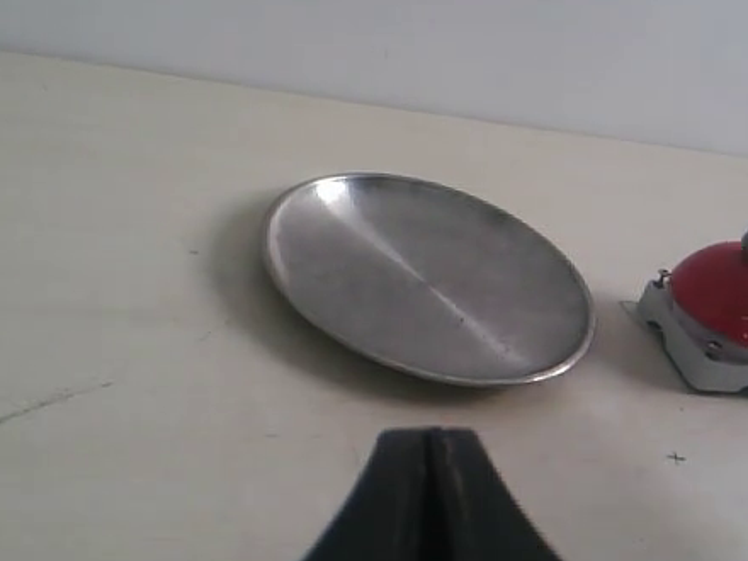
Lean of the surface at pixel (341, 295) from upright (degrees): 82
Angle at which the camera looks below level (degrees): 34
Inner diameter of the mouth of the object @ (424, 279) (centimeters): 18.6
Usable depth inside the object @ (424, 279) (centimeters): 1.8
